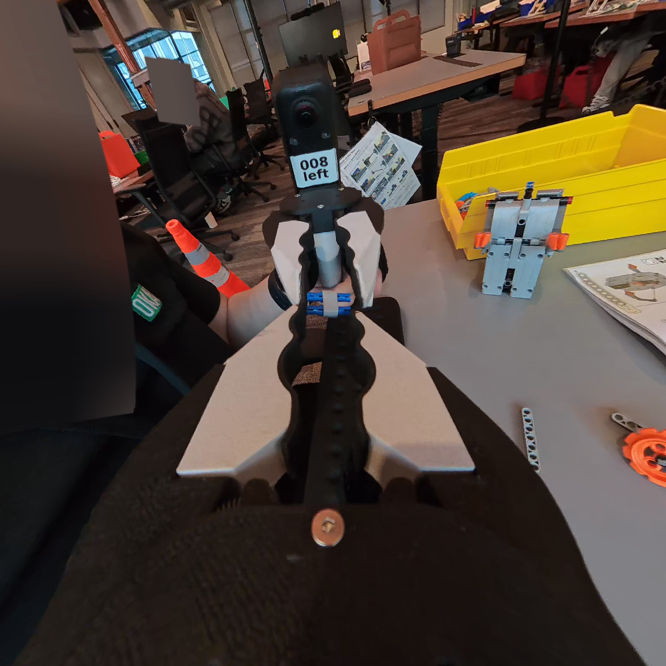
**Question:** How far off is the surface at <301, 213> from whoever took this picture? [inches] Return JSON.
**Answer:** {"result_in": 9.0}

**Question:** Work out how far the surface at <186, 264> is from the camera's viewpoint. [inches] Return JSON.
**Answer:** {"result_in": 95.1}

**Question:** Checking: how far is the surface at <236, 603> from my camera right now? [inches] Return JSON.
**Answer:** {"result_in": 1.6}

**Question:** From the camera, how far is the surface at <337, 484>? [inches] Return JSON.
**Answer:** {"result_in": 9.2}

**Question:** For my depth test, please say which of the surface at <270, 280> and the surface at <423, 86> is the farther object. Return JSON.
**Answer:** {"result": "surface at <423, 86>"}

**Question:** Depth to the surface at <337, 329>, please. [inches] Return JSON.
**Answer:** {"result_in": 14.6}

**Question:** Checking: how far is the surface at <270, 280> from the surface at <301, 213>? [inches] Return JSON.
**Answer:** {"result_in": 6.2}

